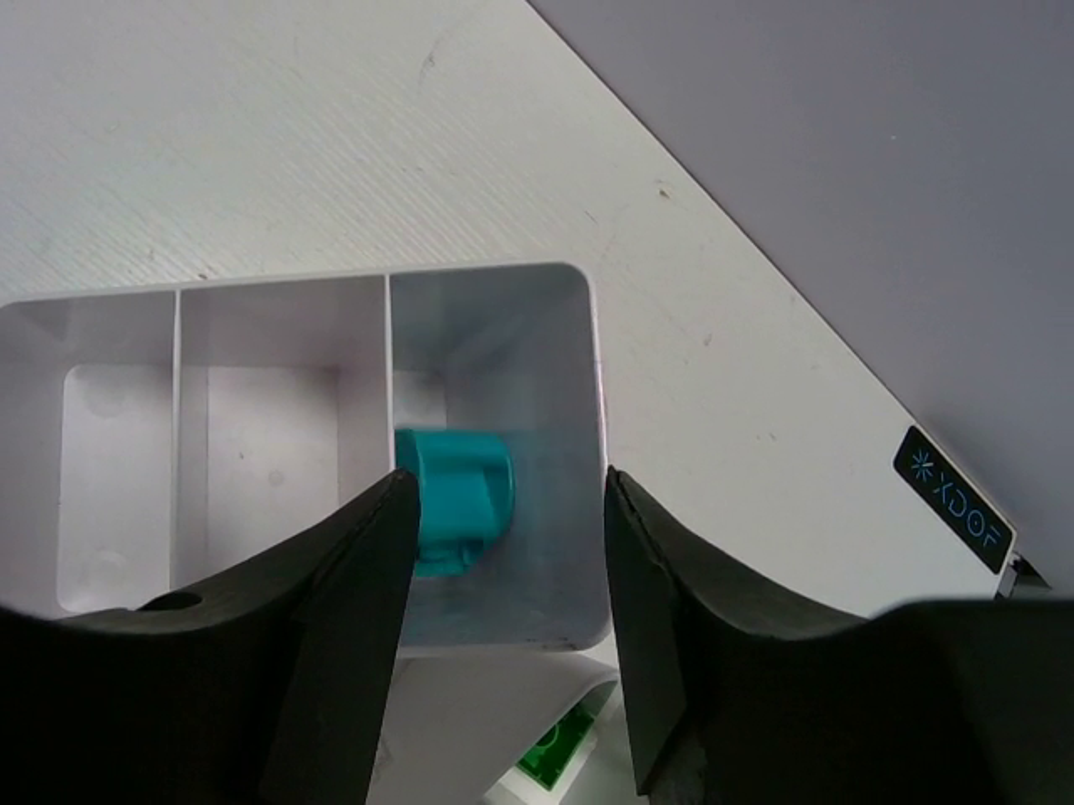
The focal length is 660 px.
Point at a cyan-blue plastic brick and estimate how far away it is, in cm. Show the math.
Location: (450, 488)
Endpoints: (453, 430), (461, 574)
Size in pixels = √((461 - 453)² + (574 - 430)²) = 144 px
Real size ≈ 4.3 cm
Depth = focal length × real size / size in pixels = 660 × 4.3 / 144 = 19.7 cm
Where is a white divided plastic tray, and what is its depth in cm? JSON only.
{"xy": [282, 285], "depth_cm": 17.0}
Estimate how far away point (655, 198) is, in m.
0.343
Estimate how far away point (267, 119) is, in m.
0.272
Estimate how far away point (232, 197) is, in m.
0.263
